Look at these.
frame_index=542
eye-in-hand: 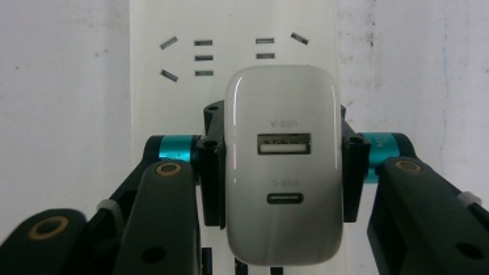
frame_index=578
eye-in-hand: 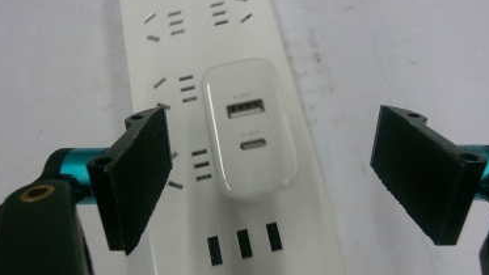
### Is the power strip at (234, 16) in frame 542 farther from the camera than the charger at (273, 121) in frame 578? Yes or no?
no

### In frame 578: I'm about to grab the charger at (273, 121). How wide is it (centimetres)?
3.8 centimetres

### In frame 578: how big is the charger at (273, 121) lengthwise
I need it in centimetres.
7.2 centimetres

